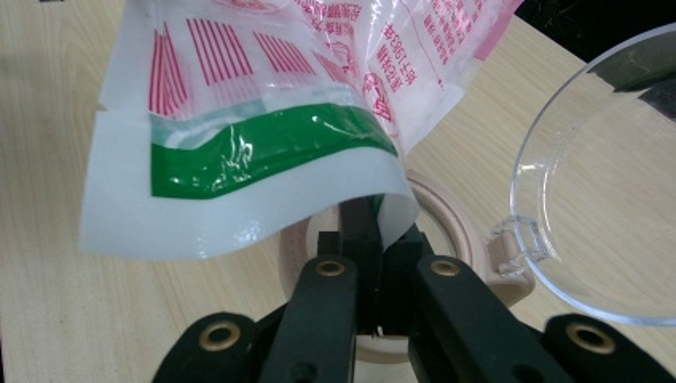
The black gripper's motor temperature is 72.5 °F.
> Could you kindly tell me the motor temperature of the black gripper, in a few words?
72.5 °F
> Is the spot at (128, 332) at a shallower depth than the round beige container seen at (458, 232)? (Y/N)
N
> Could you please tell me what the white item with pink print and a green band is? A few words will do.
A plastic bag
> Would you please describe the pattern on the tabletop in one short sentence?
The tabletop has a light wood-grain pattern.
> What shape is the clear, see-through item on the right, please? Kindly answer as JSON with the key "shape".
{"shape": "round"}
